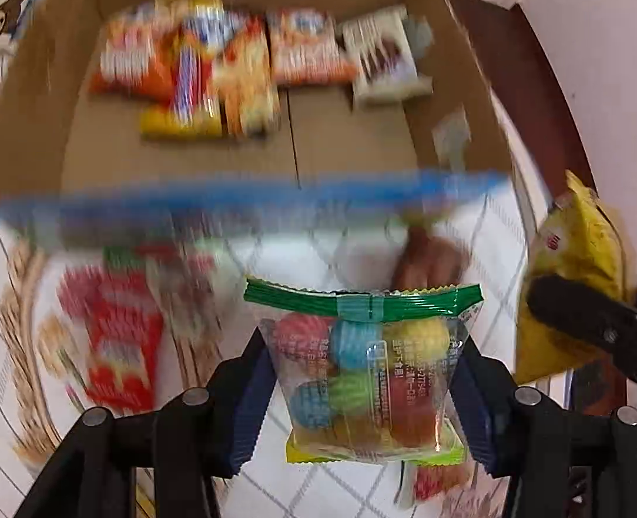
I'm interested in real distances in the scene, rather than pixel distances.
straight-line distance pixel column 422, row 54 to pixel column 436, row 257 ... 19 centimetres.
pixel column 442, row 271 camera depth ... 29 centimetres.
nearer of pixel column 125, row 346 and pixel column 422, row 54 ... Pixel column 125, row 346.
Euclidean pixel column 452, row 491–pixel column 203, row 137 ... 38 centimetres.
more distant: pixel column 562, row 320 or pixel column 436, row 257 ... Pixel column 436, row 257.
